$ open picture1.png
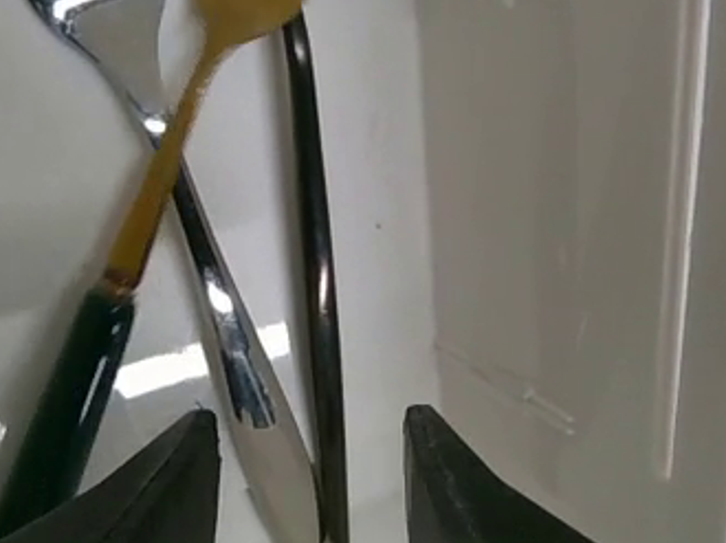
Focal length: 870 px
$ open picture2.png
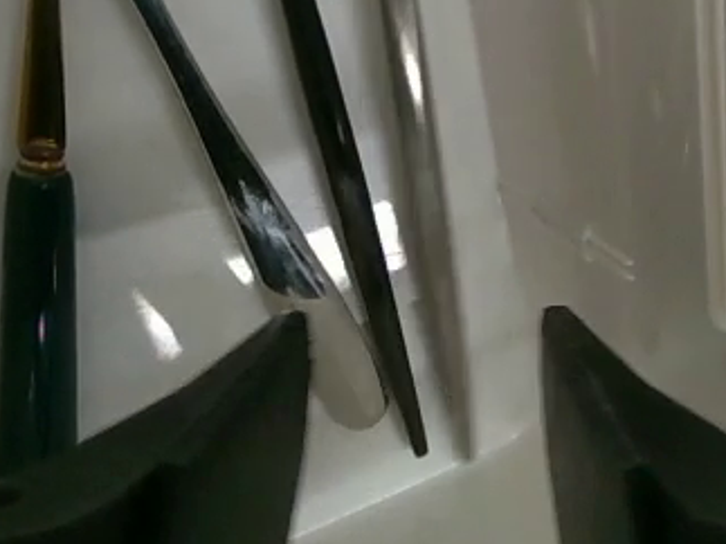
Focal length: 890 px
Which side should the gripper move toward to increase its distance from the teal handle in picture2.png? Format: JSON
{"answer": "right"}

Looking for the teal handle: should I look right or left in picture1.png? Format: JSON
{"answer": "left"}

